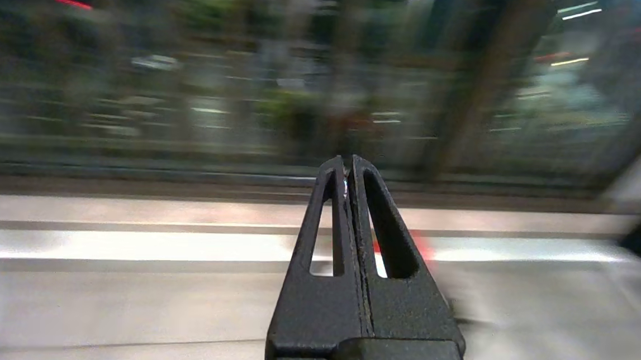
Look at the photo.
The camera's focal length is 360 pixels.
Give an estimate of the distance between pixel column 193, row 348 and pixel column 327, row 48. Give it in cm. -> Straight line: 96.9cm.
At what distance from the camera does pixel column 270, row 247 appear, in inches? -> Looks like 47.9in.
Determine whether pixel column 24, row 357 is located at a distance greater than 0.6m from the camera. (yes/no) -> Yes.
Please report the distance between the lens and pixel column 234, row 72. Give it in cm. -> About 91.5cm from the camera.
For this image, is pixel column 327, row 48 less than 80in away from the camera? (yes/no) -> Yes.
